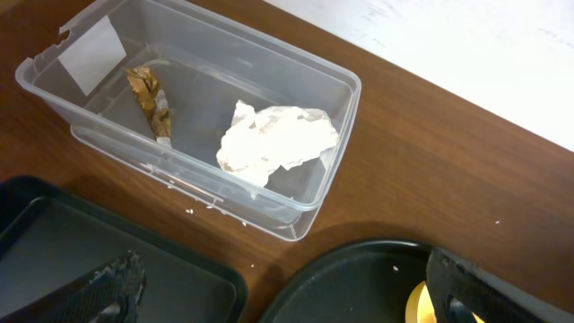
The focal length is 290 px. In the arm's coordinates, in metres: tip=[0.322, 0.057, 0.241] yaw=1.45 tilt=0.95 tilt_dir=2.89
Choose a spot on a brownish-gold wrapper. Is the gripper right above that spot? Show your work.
Brownish-gold wrapper: at (146, 88)
Going straight down, the gripper lands at: (247, 298)
Gap right in the image ≈ -0.152 m
Gap up in the image ≈ 0.253 m
Image right, in the arm's axes = (cos(yaw), sin(yaw)) = (cos(1.45), sin(1.45)) = (0.121, 0.993)
Image up, in the arm's axes = (-sin(yaw), cos(yaw)) = (-0.993, 0.121)
Move = gap right × image right + gap up × image up = -0.152 × (0.121, 0.993) + 0.253 × (-0.993, 0.121) = (-0.270, -0.120) m
New position = tip + move = (0.322, 0.057) + (-0.270, -0.120) = (0.052, -0.063) m
Distance to move = √((-0.270)² + (-0.120)²) = 0.295 m
Lined up (within 0.02 m)? 0.295 ≥ 0.02, so no
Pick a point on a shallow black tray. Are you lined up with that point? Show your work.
Shallow black tray: at (63, 236)
Going straight down, the gripper lands at: (247, 298)
Gap right in the image ≈ -0.199 m
Gap up in the image ≈ 0.058 m
Image right, in the arm's axes = (cos(yaw), sin(yaw)) = (cos(1.45), sin(1.45)) = (0.121, 0.993)
Image up, in the arm's axes = (-sin(yaw), cos(yaw)) = (-0.993, 0.121)
Move = gap right × image right + gap up × image up = -0.199 × (0.121, 0.993) + 0.058 × (-0.993, 0.121) = (-0.082, -0.191) m
New position = tip + move = (0.322, 0.057) + (-0.082, -0.191) = (0.240, -0.134) m
Distance to move = √((-0.082)² + (-0.191)²) = 0.208 m
Lined up (within 0.02 m)? 0.208 ≥ 0.02, so no
